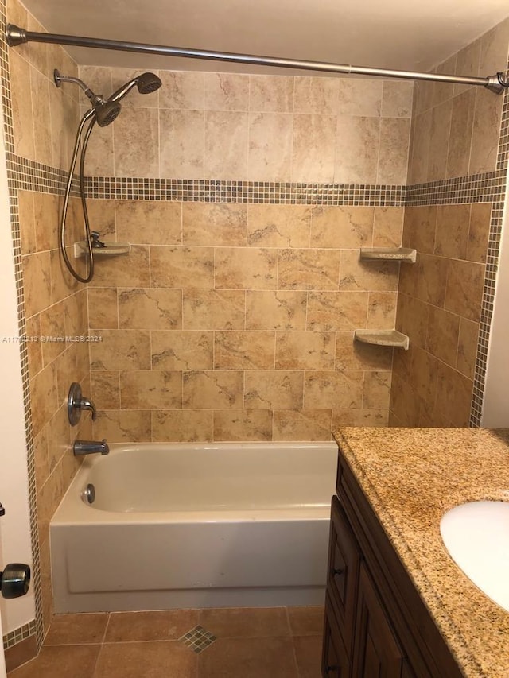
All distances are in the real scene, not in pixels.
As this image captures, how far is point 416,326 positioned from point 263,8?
1.52m

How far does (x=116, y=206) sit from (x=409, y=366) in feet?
5.46

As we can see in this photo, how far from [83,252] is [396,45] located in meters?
1.65

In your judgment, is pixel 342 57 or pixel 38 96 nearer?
pixel 38 96

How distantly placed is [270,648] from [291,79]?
248cm

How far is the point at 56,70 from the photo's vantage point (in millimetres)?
2127

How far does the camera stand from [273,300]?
2758 mm

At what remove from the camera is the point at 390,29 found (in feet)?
6.41

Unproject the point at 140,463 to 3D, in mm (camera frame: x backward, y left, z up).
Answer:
(-2799, 604, -661)

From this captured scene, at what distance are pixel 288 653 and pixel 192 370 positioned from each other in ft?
4.53

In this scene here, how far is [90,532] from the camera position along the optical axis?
2090mm

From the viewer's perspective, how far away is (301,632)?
6.77 ft

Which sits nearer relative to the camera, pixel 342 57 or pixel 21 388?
pixel 21 388

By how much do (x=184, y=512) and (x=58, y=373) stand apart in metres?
0.77

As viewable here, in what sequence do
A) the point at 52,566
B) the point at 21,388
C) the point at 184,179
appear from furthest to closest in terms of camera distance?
the point at 184,179
the point at 52,566
the point at 21,388

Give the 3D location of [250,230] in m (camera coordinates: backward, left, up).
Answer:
(-2.68, 0.02, 0.55)

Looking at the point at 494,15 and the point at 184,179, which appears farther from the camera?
the point at 184,179

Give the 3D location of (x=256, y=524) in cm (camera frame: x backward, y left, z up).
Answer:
(-213, -1, -75)

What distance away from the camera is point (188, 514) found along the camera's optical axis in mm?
2156

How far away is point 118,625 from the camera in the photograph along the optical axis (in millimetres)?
2094

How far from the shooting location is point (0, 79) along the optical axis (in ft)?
5.21

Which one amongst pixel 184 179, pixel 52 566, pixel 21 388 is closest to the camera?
pixel 21 388

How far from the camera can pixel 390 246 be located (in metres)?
2.75
